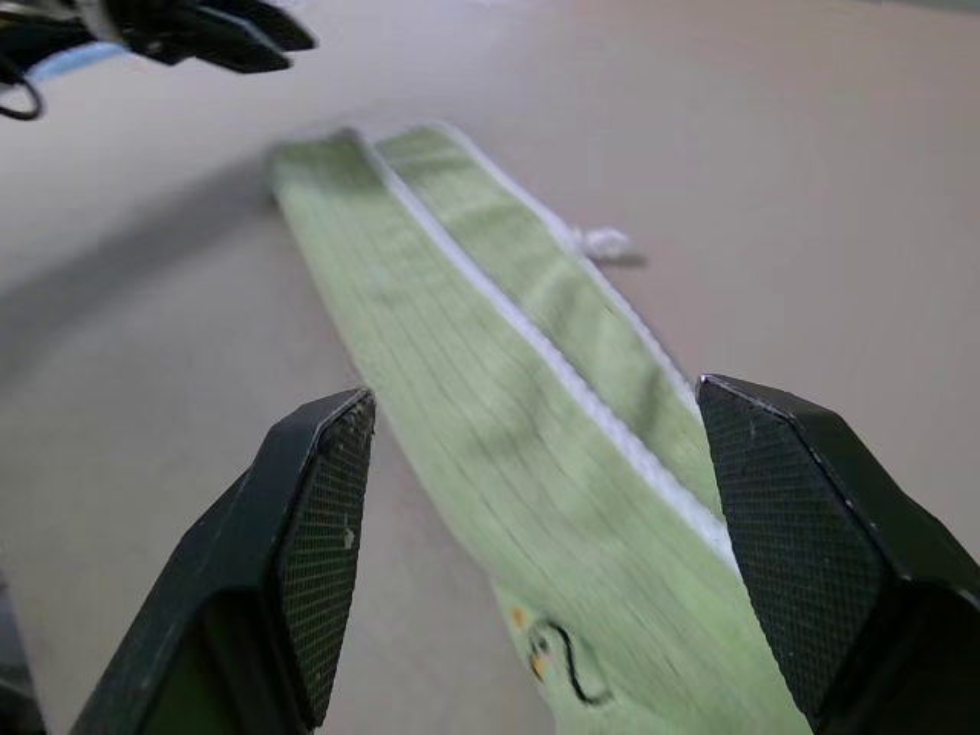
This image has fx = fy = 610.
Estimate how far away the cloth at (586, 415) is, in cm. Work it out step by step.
True span ≈ 12.3 cm
Opposite edges: (434, 500), (674, 367)
Span in pixels = √((674 - 434)² + (500 - 367)²) = 274 px
Depth = focal length · true span / span in pixels = 610 · 12.3 / 274 = 27.4 cm
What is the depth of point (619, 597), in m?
0.205
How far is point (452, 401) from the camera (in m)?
0.268
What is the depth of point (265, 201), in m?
0.414
